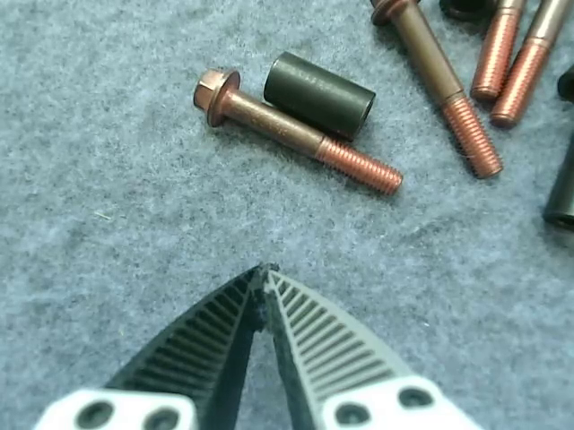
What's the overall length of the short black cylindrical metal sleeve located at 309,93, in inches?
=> 1.4
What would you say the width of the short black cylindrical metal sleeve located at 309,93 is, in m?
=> 0.018
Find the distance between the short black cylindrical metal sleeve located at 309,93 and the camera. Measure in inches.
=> 5.2
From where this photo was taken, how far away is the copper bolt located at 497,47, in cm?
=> 13.6
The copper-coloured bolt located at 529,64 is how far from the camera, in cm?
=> 13.4
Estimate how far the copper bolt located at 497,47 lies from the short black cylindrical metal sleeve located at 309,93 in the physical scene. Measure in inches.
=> 2.6
